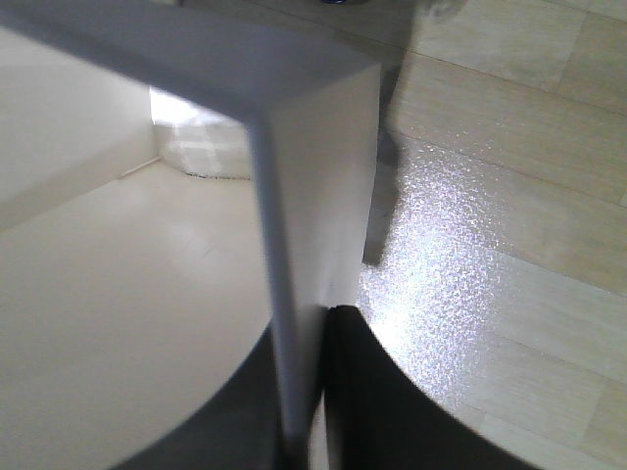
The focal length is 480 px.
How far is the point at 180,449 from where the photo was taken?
0.063 meters

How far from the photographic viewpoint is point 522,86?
0.756 metres

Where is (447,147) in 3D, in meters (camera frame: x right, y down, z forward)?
(0.213, -0.114, 0.780)

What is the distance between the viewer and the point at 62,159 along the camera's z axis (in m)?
0.411

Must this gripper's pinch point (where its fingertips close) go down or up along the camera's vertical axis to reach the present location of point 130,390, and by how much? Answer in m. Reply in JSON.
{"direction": "down", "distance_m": 0.052}

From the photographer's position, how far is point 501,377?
2.538 feet

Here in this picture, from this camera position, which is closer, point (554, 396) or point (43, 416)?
point (43, 416)

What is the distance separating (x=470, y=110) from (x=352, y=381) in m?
0.759

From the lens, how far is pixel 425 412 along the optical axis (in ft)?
0.236

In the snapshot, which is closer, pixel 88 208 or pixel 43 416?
pixel 43 416

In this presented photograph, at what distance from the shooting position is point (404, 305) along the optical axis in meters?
0.801

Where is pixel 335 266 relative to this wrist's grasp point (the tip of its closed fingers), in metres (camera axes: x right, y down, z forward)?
(0.006, -0.016, 0.016)

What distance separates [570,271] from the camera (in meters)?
0.749

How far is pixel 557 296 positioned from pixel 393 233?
0.878 feet

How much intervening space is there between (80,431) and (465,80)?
0.727m

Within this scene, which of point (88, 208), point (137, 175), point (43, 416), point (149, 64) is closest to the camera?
point (149, 64)

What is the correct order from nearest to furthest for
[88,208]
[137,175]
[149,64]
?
[149,64], [88,208], [137,175]

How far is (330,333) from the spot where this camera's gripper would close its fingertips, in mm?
24

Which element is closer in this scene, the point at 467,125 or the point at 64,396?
the point at 64,396

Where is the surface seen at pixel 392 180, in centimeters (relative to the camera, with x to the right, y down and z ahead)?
(12.8, -6.2, 79.9)

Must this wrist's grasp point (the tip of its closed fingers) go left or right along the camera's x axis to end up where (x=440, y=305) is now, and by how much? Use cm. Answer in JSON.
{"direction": "right", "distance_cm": 20.4}

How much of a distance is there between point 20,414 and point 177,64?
203 mm

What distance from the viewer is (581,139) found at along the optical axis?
2.429ft

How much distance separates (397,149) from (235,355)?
0.599 metres

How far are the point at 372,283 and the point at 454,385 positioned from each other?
0.682ft

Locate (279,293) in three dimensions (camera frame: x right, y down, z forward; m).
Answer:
(-0.005, 0.011, 0.070)

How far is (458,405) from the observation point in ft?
2.583
